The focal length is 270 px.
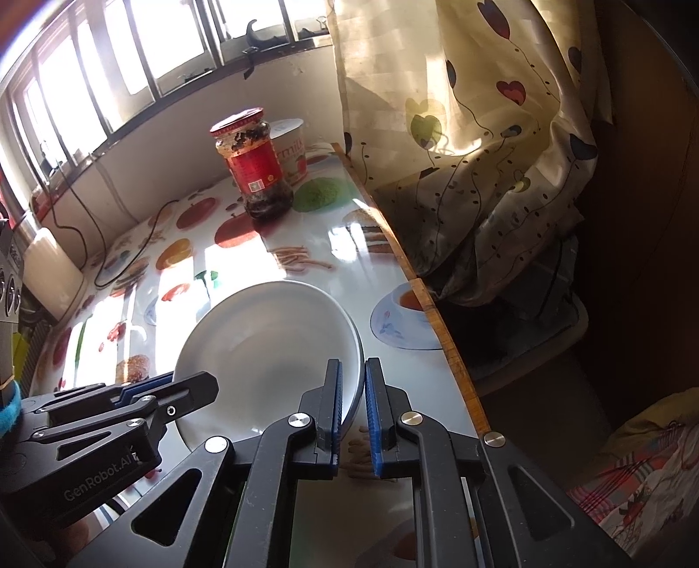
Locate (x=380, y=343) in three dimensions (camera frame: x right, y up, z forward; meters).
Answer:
(0.022, -0.033, 0.185)

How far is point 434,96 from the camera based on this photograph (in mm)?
249

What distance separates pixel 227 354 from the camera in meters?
0.156

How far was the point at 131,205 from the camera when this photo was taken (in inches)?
17.16

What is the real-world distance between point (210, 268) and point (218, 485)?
10.95 inches

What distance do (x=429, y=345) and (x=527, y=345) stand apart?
17.18 inches

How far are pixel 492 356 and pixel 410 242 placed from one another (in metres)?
0.277

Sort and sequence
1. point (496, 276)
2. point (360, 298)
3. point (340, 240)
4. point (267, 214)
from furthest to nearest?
point (496, 276), point (267, 214), point (340, 240), point (360, 298)

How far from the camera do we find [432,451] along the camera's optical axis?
62 millimetres

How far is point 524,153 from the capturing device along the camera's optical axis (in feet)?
0.964

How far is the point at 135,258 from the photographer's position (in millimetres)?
356

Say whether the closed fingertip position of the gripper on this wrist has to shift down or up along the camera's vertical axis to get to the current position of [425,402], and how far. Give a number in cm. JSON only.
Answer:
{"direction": "down", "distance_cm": 2.9}

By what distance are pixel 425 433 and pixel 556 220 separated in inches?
14.91

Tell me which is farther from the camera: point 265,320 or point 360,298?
point 360,298

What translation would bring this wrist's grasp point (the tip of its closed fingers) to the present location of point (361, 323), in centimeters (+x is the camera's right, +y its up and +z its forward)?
(0.8, 1.6, 6.8)

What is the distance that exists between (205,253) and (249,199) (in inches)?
3.49

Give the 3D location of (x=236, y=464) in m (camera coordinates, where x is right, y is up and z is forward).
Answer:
(-0.032, -0.048, 0.061)

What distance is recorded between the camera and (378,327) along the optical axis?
19.3 cm

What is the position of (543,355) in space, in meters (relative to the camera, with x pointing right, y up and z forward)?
(0.426, -0.130, 0.468)

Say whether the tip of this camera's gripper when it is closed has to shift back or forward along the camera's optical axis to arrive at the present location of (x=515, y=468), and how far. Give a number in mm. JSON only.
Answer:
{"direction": "back", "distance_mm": 79}

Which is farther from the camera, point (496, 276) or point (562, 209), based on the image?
point (496, 276)

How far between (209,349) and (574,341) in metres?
0.703

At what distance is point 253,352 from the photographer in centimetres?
16.0

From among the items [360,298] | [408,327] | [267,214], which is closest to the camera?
[408,327]

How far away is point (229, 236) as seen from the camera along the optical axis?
0.315 meters

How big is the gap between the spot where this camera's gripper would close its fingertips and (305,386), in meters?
0.039

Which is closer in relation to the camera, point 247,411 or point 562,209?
point 247,411
